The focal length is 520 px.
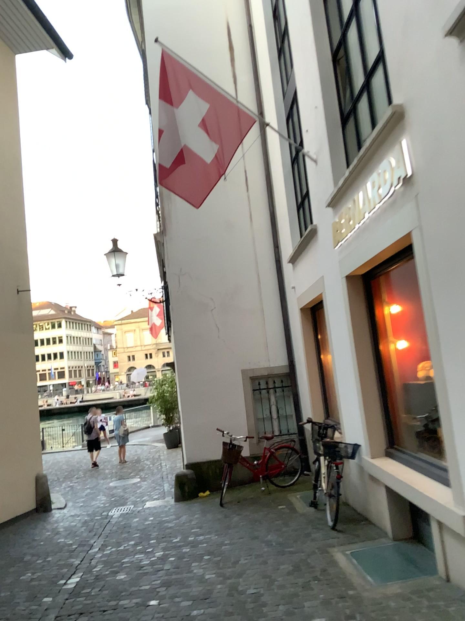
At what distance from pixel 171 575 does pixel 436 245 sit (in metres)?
3.69

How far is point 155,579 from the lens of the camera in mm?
4688

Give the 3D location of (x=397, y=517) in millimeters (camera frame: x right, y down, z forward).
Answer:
(1473, 1889, 4586)

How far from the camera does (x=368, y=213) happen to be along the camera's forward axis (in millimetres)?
4383

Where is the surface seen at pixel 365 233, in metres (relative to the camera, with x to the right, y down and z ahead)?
(1.17, -0.61, 4.48)

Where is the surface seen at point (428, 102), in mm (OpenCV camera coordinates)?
(1206, -1232, 3156)

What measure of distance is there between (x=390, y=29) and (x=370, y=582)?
4.10 meters

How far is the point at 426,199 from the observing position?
3.36 metres

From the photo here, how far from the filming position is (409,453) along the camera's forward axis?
14.7ft

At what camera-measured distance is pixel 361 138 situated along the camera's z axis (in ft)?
16.2

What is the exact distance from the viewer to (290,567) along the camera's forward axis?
14.6ft

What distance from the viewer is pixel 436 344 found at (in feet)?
11.3

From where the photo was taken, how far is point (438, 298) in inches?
134

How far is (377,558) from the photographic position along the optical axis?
4316 millimetres
